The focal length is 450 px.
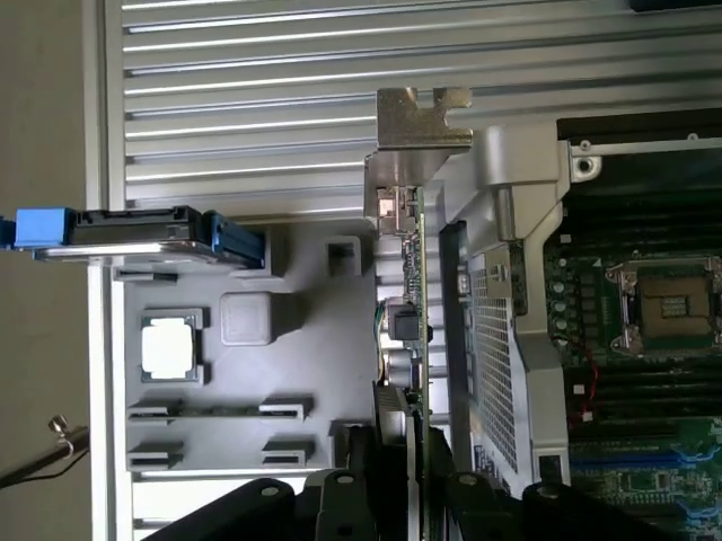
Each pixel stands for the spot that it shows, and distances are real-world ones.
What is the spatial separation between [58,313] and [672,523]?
150.1cm

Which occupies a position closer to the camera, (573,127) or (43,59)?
(573,127)

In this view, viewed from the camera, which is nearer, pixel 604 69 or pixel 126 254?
pixel 126 254

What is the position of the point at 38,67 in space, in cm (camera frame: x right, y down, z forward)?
(-99.3, -64.6, 135.8)

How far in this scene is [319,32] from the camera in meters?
0.398

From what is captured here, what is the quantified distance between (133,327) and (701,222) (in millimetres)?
479

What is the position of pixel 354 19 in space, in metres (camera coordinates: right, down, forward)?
(-0.005, -0.231, 0.397)

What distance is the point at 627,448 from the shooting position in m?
0.345

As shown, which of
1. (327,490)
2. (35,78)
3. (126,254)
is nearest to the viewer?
(327,490)

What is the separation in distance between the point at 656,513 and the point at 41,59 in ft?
5.915

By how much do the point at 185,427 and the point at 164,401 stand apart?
0.029 metres

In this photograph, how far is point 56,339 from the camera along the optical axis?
130.7 cm

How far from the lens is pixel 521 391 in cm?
21.4

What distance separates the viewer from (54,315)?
4.302ft

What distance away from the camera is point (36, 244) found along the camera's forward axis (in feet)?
0.762

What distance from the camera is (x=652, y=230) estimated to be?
35.2 cm

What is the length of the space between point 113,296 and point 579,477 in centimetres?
42.0

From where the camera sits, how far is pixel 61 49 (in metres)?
1.355

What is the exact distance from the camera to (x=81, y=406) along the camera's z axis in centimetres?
129.1

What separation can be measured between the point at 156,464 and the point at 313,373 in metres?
0.145

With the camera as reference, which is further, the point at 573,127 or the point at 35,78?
the point at 35,78

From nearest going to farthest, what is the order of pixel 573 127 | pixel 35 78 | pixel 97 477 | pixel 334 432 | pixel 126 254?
pixel 573 127 → pixel 126 254 → pixel 334 432 → pixel 97 477 → pixel 35 78

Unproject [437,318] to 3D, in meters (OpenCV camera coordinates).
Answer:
(0.066, 0.036, 0.378)
